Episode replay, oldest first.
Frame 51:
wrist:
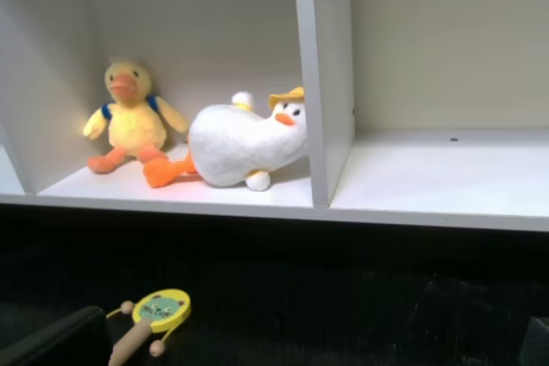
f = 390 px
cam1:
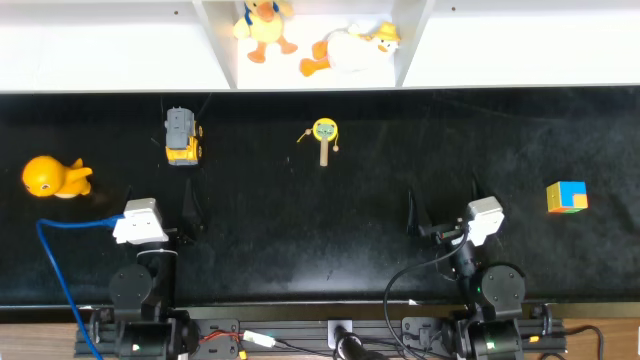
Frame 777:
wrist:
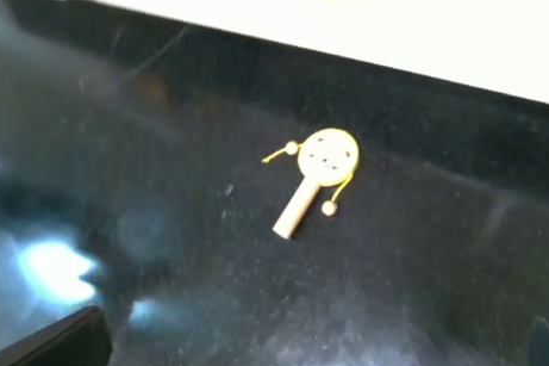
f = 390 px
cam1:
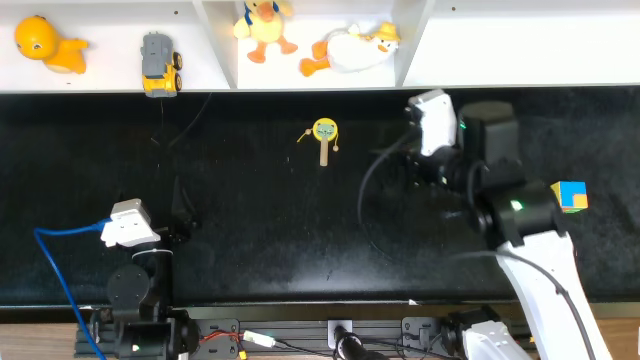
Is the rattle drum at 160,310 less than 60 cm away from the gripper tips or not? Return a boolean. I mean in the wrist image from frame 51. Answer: True
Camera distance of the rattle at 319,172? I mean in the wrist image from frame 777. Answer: Depth: 32.3 cm.
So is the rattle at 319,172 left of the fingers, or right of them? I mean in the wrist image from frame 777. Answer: My answer: right.
